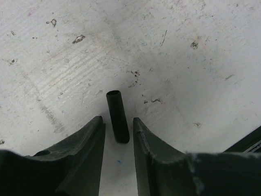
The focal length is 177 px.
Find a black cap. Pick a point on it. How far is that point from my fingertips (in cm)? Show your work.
Where the fingertips would meet: at (117, 120), depth ≈ 14.9 cm
Black cap: at (116, 108), depth ≈ 14.1 cm
Ahead = object depth - fingertip depth = 14.1 - 14.9 = -0.8 cm
Right of the fingertips ≈ 0.0 cm
Down from the fingertips ≈ -1.0 cm
Straight-line distance = sqrt(ahead^2 + right^2 + down^2) = sqrt((-0.8)^2 + 0.0^2 + (-1.0)^2) = 1.3 cm
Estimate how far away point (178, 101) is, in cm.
15.3
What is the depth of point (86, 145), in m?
0.087
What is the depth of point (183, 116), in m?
0.155
